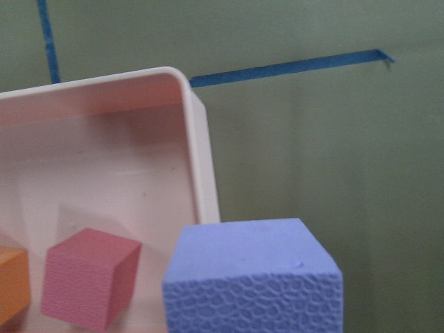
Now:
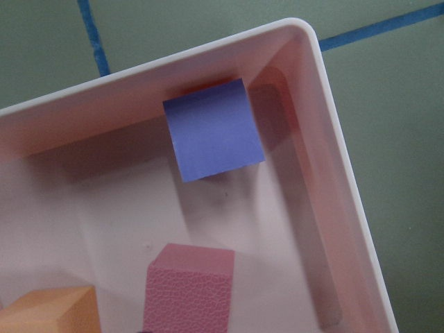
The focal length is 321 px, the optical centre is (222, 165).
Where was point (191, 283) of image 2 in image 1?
[81, 268]
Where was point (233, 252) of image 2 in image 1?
[140, 243]
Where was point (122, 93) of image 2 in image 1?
[33, 102]
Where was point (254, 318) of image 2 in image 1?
[153, 302]
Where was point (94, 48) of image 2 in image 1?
[46, 42]
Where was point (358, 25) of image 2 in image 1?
[286, 56]
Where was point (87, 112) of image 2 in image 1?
[11, 110]
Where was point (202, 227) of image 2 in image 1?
[119, 218]
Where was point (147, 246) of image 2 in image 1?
[72, 225]
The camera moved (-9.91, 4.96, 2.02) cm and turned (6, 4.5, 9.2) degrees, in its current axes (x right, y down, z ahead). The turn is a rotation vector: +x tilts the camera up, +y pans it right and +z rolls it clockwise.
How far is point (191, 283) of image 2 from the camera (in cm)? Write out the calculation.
Same point in image 1: (81, 268)
Lens distortion: small
Without the rotation = (81, 268) rotated by (-6, -4.5, -9.2) degrees = (66, 337)
Parallax in x = 66 - 191 = -125 px
Pixels from centre = 66 - 222 = -156 px
Depth = (focal length · move right - pixels from centre · move ahead) / parallax = (321 · (-9.91) - (-156) · 2.02) / (-125) = (-3181.11 - (-315.12)) / (-125) = -2865.99 / (-125) = 22.9 cm
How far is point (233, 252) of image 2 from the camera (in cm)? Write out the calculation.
Same point in image 1: (140, 243)
Lens distortion: small
Without the rotation = (140, 243) rotated by (-6, -4.5, -9.2) degrees = (127, 297)
Parallax in x = 127 - 233 = -106 px
Pixels from centre = 127 - 222 = -95 px
Depth = (focal length · move right - pixels from centre · move ahead) / parallax = (321 · (-9.91) - (-95) · 2.02) / (-106) = (-3181.11 - (-191.9)) / (-106) = -2989.21 / (-106) = 28.2 cm
